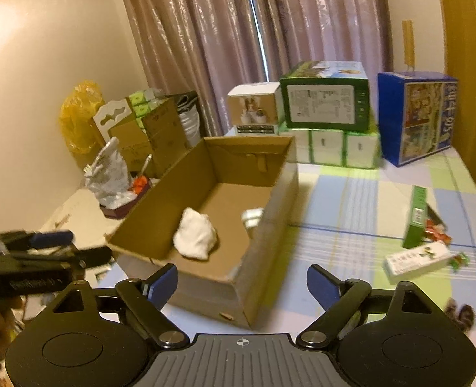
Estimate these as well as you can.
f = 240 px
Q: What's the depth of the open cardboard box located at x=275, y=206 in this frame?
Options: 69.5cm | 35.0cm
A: 35.0cm
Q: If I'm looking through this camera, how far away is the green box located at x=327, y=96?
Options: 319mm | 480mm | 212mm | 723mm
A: 480mm
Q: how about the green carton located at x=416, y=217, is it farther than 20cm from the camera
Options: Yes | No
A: Yes
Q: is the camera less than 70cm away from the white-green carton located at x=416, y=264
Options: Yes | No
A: Yes
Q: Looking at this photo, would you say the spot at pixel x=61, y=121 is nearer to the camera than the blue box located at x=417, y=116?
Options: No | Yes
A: No
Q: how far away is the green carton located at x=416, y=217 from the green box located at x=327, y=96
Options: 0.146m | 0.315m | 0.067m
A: 0.315m
